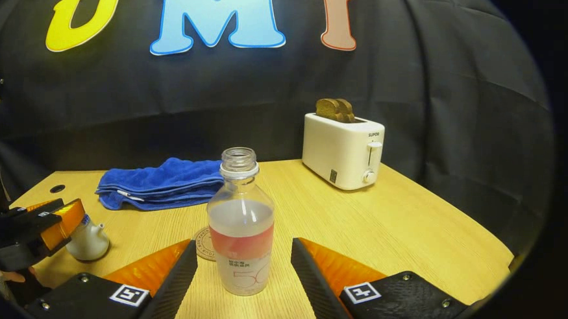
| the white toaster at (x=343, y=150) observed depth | 44.8 centimeters |
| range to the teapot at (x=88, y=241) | 17.5 centimeters |
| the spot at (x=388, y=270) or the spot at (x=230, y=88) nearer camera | The spot at (x=388, y=270) |
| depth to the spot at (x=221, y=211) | 15.3 centimeters |
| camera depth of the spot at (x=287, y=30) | 50.2 centimeters |
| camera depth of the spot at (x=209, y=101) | 52.0 centimeters |
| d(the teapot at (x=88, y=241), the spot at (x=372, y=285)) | 33.8 centimeters |
